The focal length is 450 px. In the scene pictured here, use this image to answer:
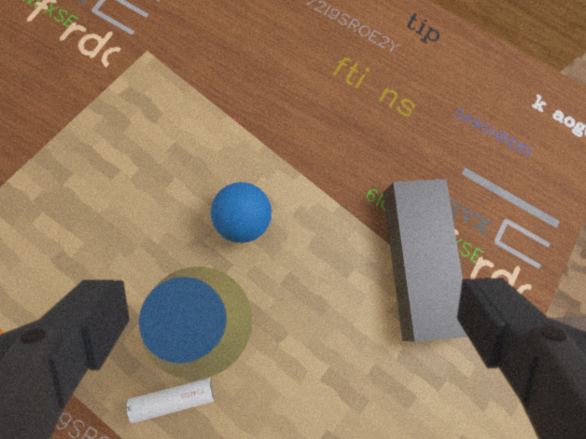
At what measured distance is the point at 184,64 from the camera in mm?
341

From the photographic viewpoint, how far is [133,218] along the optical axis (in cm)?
31.0

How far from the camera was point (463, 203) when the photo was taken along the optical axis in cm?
33.4

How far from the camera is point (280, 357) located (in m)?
0.297

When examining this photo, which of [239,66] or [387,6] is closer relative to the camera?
[239,66]

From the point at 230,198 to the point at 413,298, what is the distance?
0.433 feet

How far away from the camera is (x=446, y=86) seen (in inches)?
14.02

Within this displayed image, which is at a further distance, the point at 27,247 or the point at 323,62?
the point at 323,62

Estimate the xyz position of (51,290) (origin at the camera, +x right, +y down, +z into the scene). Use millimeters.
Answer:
(-156, 46, 294)

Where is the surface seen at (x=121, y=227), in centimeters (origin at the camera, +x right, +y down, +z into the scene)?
(-11.6, 0.6, 30.8)

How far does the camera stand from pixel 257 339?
298mm

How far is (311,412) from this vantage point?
291 millimetres

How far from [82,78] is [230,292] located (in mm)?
229

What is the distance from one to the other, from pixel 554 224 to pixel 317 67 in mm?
212

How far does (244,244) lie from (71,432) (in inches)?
6.13

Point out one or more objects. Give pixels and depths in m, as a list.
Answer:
- battery [170, 400]: 0.272 m
- block [424, 259]: 0.296 m
- bottle [195, 322]: 0.161 m
- ball [241, 212]: 0.277 m

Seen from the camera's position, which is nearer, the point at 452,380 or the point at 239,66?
the point at 452,380

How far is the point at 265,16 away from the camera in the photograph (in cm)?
35.7
